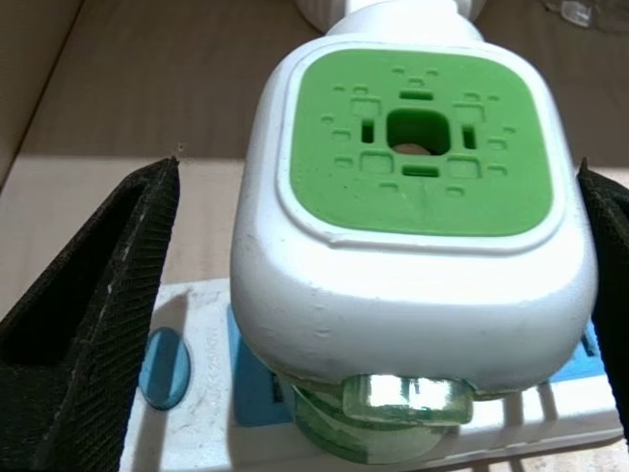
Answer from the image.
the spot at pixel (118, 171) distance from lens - 22.2 cm
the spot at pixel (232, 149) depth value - 23.0 cm
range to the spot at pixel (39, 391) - 7.2 cm
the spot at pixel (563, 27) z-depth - 27.9 cm
